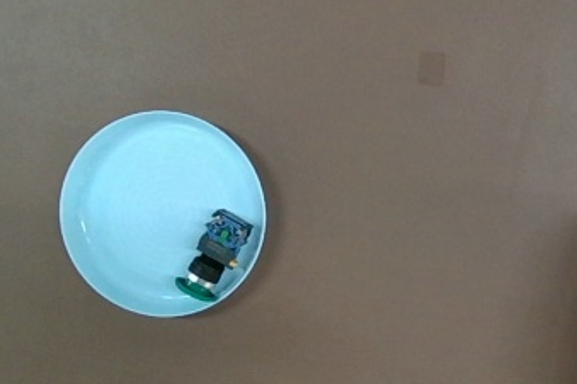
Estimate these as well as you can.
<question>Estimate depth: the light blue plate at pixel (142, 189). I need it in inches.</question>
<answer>23.7 in</answer>
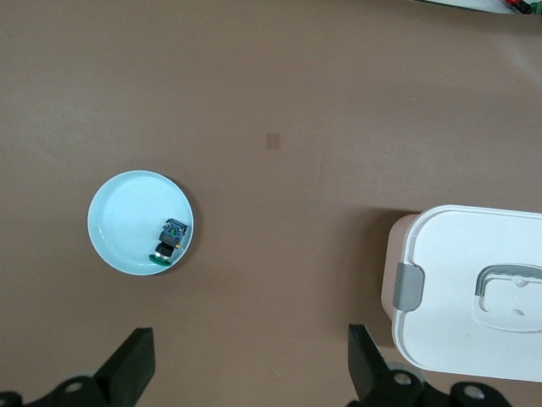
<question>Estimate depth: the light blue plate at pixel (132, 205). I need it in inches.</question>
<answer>23.1 in</answer>
